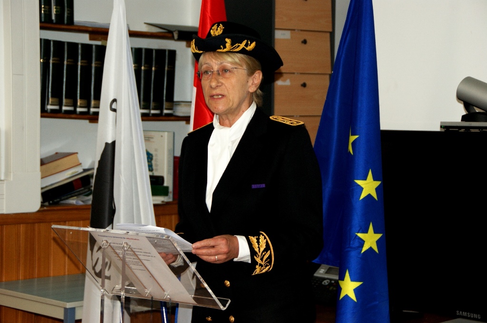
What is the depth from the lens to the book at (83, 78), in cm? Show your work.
Edge pixels: (85, 43), (82, 113)
Physical size across the view: about 30.0 cm
Size in the image = sqrt((85 - 82)^2 + (113 - 43)^2) = 70 px
Focal length: about 1220 px
Distance from the camera = focal length * physical size / size in the image = 1220 * 30.0 / 70 = 522.9 cm
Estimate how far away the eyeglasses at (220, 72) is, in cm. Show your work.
Edge pixels: (196, 75), (247, 70)
Physical size across the view: about 13.8 cm
Size in the image = sqrt((247 - 196)^2 + (75 - 70)^2) = 51 px
Distance from the camera = focal length * physical size / size in the image = 1220 * 13.8 / 51 = 330.1 cm
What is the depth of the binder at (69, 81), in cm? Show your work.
Edge pixels: (71, 42), (68, 113)
Physical size across the view: about 29.8 cm
Size in the image = sqrt((71 - 68)^2 + (113 - 42)^2) = 71 px
Distance from the camera = focal length * physical size / size in the image = 1220 * 29.8 / 71 = 512.1 cm
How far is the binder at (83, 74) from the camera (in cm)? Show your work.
Edge pixels: (85, 43), (82, 113)
Physical size across the view: about 29.9 cm
Size in the image = sqrt((85 - 82)^2 + (113 - 43)^2) = 70 px
Distance from the camera = focal length * physical size / size in the image = 1220 * 29.9 / 70 = 521.1 cm
